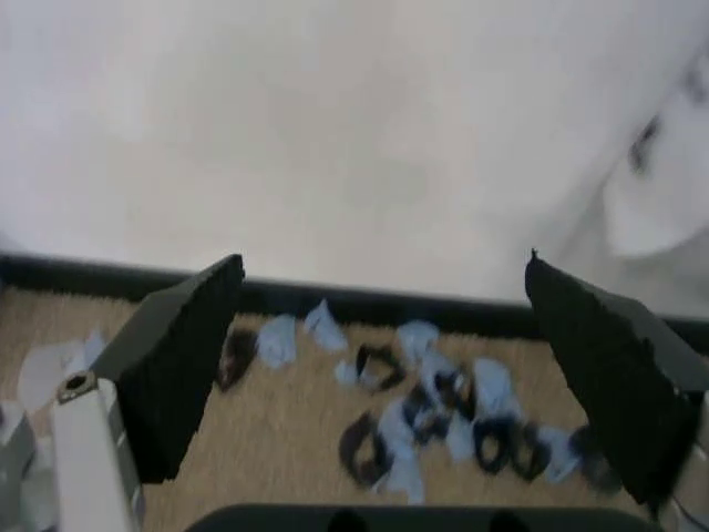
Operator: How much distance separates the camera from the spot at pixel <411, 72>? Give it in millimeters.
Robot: 299 mm
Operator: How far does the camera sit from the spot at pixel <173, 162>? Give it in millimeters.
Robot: 361 mm
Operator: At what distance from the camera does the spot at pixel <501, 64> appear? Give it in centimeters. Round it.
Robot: 29 cm
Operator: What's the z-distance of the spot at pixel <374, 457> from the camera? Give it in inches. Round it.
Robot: 16 in
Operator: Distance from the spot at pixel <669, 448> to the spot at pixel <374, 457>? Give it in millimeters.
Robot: 352 mm
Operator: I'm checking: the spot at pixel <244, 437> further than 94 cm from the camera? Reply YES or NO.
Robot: NO
